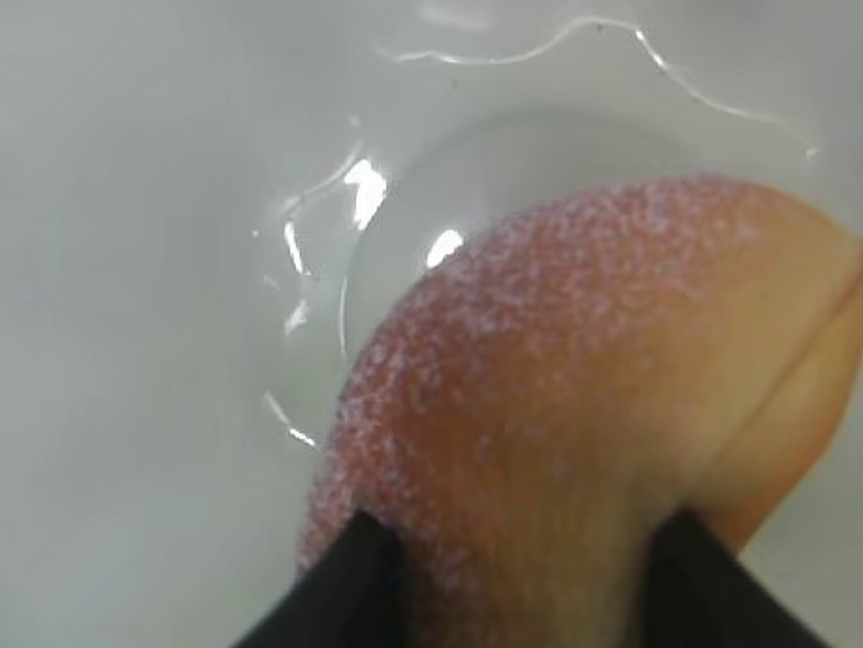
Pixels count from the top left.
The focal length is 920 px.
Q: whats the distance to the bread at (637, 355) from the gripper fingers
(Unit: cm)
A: 3.5 cm.
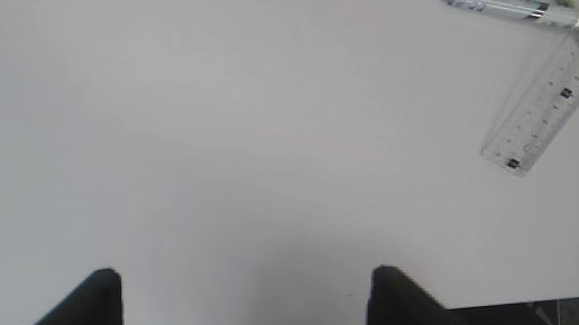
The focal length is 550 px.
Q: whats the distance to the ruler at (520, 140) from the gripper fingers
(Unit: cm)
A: 28.1 cm.
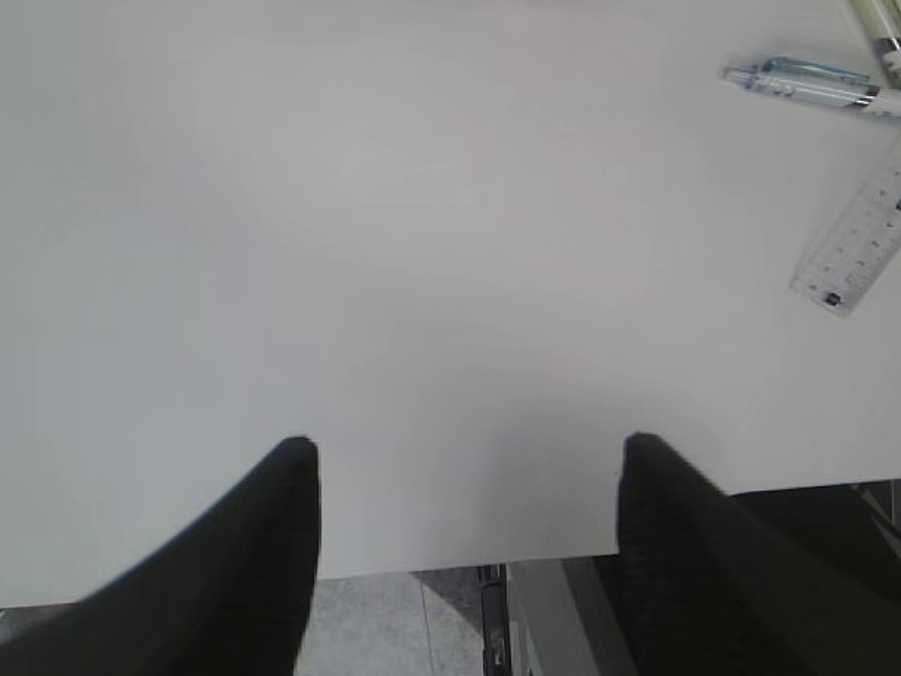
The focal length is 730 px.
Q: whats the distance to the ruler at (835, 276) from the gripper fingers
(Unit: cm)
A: 28.0 cm.
